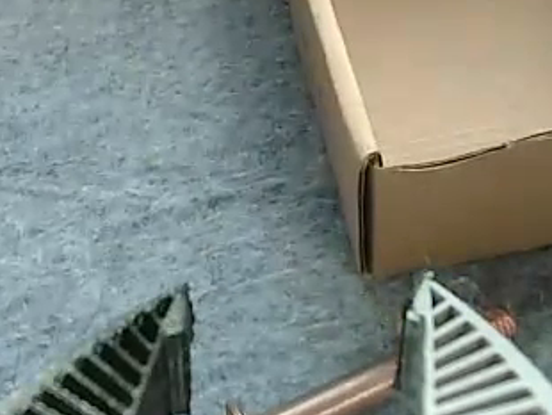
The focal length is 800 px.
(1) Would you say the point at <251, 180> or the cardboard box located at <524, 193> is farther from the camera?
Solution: point at <251, 180>
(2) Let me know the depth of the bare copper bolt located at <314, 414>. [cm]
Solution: 17.7
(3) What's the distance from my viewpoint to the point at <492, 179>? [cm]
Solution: 16.9
